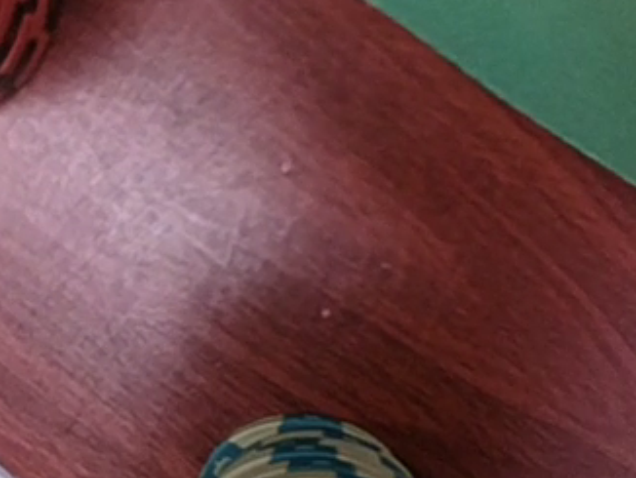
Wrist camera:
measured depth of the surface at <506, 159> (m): 0.10
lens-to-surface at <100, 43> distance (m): 0.10
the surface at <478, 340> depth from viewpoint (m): 0.11
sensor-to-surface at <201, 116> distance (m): 0.10
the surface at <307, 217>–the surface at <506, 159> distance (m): 0.03
